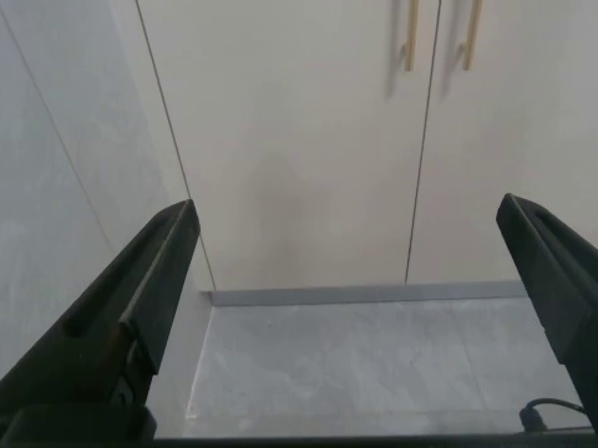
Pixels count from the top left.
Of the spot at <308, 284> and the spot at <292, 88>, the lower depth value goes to the spot at <292, 88>.
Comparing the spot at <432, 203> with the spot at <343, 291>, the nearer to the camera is the spot at <432, 203>.
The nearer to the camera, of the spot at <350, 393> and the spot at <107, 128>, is the spot at <107, 128>.
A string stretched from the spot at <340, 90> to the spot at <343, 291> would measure 18.9 inches.
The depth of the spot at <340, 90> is 24.0 inches.
